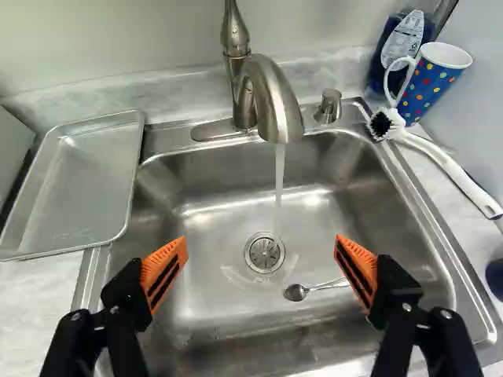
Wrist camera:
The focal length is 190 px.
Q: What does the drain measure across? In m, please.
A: 0.111 m
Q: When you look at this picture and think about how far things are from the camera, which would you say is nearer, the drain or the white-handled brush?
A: The white-handled brush
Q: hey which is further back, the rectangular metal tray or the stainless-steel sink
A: The stainless-steel sink
